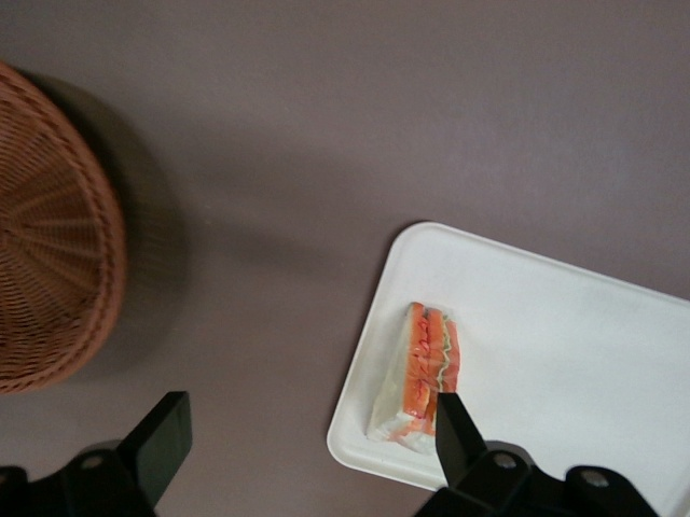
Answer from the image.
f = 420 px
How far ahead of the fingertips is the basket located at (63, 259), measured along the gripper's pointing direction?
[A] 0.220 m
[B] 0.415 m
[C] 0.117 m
[A] 0.220 m
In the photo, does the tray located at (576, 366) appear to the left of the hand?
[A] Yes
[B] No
[B] No
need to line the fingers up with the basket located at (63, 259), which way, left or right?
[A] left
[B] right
[A] left
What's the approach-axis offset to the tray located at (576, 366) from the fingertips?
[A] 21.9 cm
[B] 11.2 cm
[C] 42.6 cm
[A] 21.9 cm
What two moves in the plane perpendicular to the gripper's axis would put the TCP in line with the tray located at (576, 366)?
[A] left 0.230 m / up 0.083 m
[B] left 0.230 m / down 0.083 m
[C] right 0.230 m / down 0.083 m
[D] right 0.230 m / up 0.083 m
[C] right 0.230 m / down 0.083 m
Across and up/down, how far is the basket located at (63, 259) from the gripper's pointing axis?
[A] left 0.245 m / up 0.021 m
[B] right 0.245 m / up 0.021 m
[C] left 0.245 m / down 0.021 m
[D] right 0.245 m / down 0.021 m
[A] left 0.245 m / up 0.021 m
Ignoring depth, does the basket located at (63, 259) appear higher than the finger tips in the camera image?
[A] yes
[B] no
[A] yes
